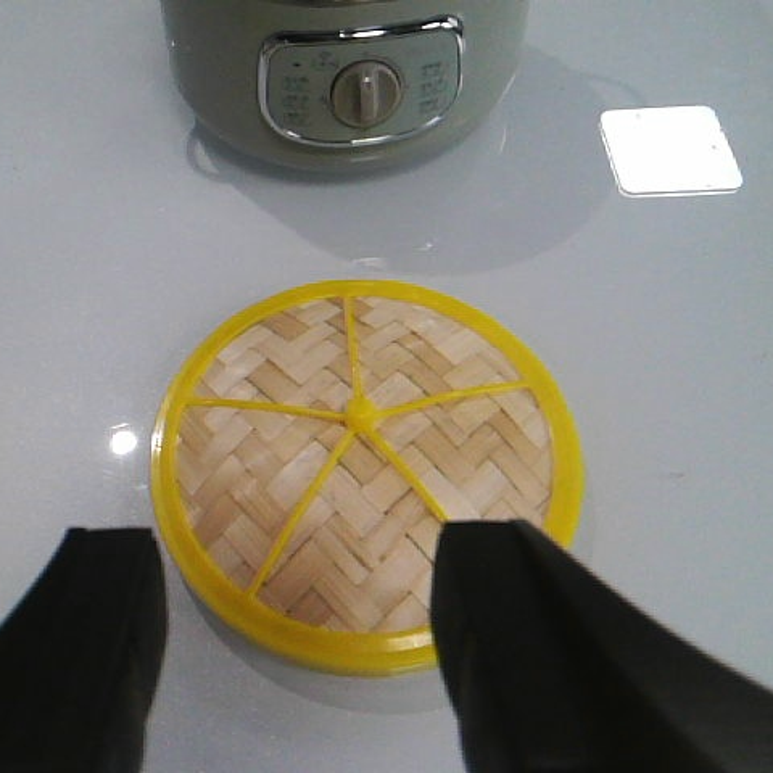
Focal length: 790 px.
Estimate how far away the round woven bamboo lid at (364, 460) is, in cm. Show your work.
Real size: about 21.7 cm
Edges: (208, 602), (506, 332)
Size in the image = sqrt((506 - 208)^2 + (602 - 332)^2) = 402 px
Distance from the camera = focal length * real size / size in the image = 790 * 21.7 / 402 = 42.6 cm
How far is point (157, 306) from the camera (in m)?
0.497
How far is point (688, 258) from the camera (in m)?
0.490
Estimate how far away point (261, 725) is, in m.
0.357
